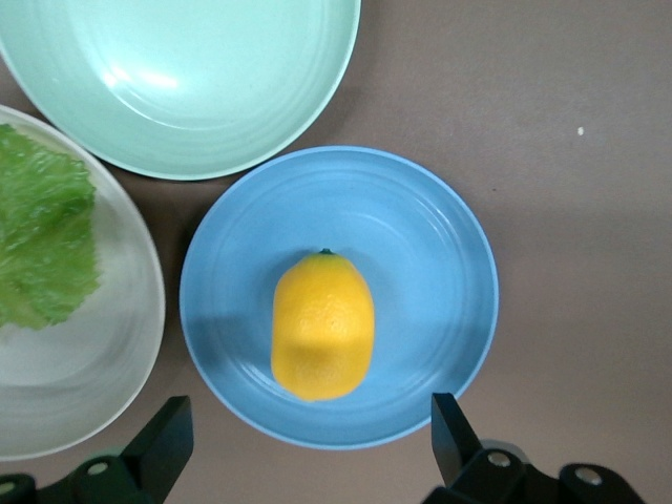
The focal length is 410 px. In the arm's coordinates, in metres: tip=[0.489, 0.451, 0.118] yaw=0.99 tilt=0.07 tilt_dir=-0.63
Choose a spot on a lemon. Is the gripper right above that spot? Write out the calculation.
Lemon: pixel (322, 301)
Spot straight below the gripper: (317, 348)
Offset right in the picture ≈ 0.003 m
Offset up in the picture ≈ 0.024 m
Picture right, in the arm's axes = (cos(yaw), sin(yaw)) = (cos(0.99), sin(0.99)) = (0.549, 0.836)
Picture up, in the arm's axes = (-sin(yaw), cos(yaw)) = (-0.836, 0.549)
Move = offset right · picture right + offset up · picture up = 0.003 · (0.549, 0.836) + 0.024 · (-0.836, 0.549) = (-0.018, 0.016) m
New position = tip + move = (0.489, 0.451) + (-0.018, 0.016) = (0.471, 0.467) m
Length of the move = √((-0.018)² + 0.016²) = 0.024 m
Lined up (within 0.02 m)? 0.024 ≥ 0.02, so no
